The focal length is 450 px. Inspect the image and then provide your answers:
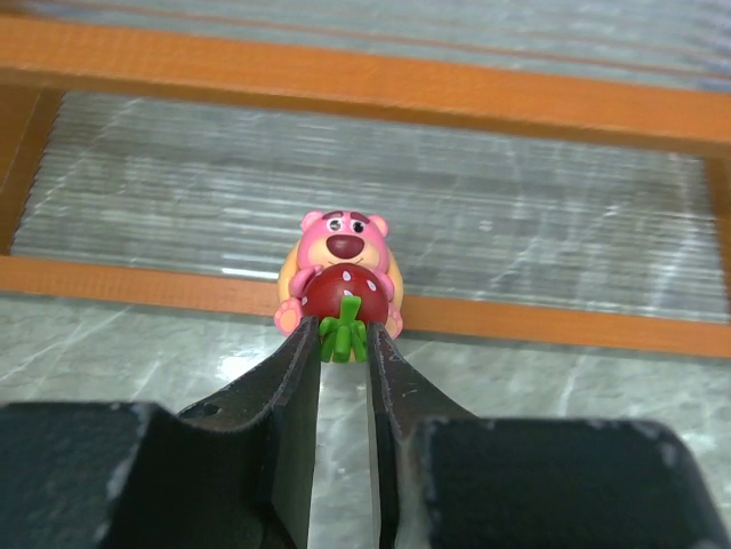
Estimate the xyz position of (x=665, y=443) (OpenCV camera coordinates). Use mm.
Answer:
(23, 13, 34)

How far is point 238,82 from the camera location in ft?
0.454

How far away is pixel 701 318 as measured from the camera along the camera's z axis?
0.953 feet

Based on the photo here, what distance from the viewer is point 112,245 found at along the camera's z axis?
28.4 cm

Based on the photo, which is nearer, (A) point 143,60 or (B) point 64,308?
(A) point 143,60

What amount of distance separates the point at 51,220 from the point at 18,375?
0.099 meters

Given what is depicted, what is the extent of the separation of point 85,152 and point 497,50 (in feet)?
1.027

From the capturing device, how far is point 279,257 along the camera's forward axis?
28.8cm

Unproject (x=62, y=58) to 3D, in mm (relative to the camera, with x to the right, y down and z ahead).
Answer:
(-94, -68, 138)

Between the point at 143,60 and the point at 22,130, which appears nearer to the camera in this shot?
the point at 143,60

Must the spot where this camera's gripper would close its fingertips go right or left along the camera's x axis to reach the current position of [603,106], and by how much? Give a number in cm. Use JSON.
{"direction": "right", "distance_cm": 8.4}

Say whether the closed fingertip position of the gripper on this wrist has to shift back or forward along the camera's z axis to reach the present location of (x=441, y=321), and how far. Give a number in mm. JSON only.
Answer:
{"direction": "forward", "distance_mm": 109}

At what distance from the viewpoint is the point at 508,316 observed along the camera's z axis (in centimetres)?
26.1

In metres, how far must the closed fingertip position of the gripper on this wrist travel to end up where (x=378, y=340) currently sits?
0.030

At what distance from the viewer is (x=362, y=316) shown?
0.501 feet

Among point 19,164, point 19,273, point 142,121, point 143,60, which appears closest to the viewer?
point 143,60

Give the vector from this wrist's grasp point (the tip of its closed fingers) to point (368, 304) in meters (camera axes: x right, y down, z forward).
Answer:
(0.007, -0.008, 0.004)

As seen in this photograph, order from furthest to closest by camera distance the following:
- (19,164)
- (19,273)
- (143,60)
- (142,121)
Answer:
1. (142,121)
2. (19,164)
3. (19,273)
4. (143,60)

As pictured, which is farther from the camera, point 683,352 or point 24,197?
point 24,197

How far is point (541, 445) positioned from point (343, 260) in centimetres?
14.2

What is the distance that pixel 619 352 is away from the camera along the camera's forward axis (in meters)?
0.282

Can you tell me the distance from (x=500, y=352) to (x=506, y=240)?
7.5cm

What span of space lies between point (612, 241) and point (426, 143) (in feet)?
0.476

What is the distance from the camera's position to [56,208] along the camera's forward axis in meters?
0.290

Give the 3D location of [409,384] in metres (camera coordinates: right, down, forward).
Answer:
(0.009, 0.022, 0.091)

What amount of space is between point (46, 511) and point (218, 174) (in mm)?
297

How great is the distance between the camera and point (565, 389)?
274 mm
